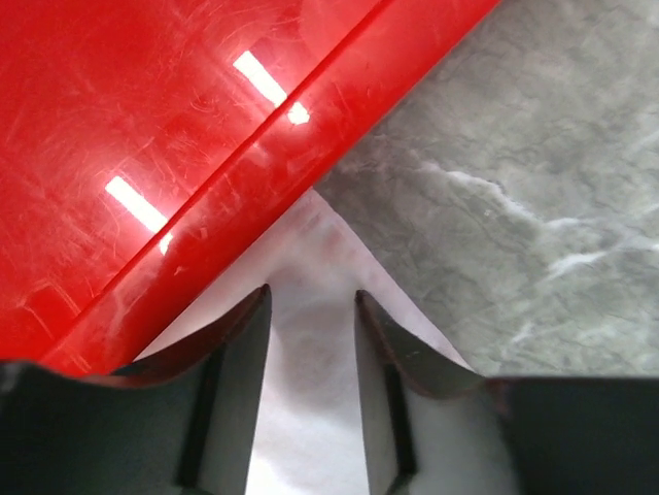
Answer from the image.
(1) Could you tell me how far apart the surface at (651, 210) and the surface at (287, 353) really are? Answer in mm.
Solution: Roughly 145 mm.
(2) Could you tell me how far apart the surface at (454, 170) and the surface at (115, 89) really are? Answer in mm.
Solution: Roughly 123 mm.
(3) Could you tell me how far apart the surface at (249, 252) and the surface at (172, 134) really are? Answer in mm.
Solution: Roughly 50 mm.
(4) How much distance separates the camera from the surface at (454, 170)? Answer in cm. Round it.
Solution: Roughly 14 cm.
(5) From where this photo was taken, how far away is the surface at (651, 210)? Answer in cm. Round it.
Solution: Roughly 14 cm.
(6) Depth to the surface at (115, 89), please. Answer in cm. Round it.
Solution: Roughly 14 cm.
